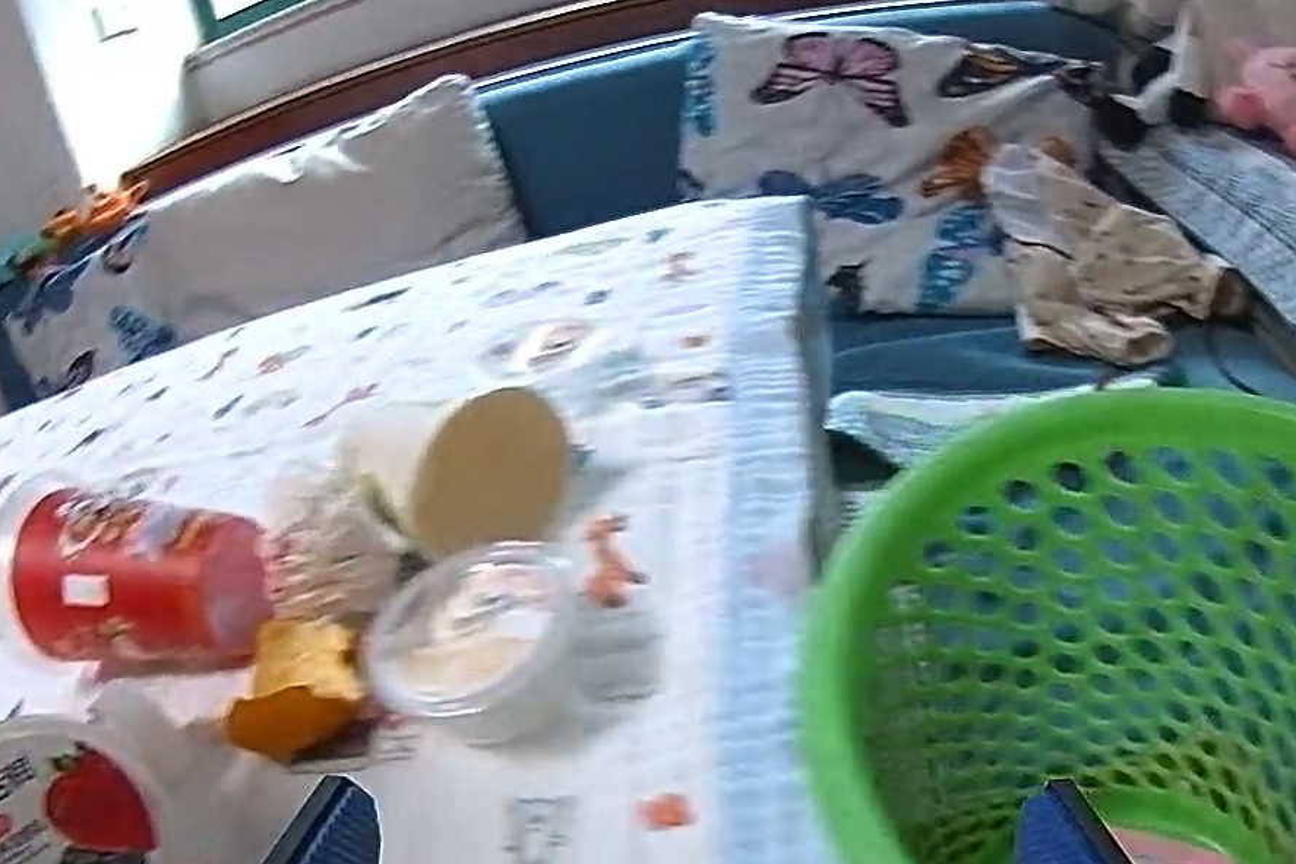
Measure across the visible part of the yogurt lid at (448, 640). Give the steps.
Physical size ≈ 6.7 cm
Edge pixels: (372, 678), (571, 579)
Apparent size = √((571 - 372)² + (678 - 579)²) = 222 px
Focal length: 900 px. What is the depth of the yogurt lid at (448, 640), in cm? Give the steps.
Distance from the camera = focal length · physical size / apparent size = 900 · 6.7 / 222 = 27.2 cm
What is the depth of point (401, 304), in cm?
61.8
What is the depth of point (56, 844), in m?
0.210
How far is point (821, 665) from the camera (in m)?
0.254
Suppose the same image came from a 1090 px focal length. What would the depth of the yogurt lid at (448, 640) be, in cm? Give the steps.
Distance from the camera = focal length · physical size / apparent size = 1090 · 6.7 / 222 = 32.9 cm
